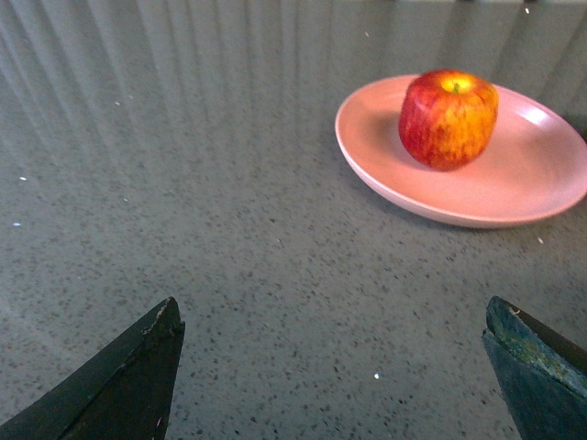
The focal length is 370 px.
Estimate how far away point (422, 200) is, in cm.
27.5
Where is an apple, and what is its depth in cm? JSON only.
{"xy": [449, 107], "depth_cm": 25.1}
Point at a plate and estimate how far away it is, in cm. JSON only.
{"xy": [528, 176], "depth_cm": 29.3}
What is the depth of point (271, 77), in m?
0.42
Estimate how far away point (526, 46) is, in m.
0.48
